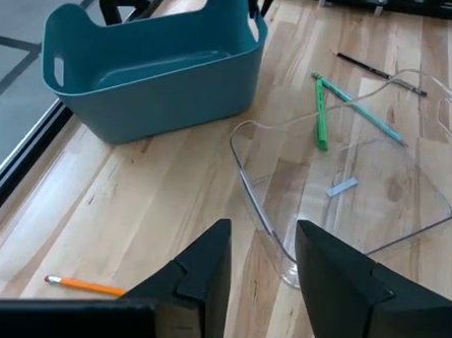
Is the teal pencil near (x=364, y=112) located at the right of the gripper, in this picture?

yes

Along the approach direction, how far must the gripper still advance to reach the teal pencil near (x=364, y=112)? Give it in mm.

395

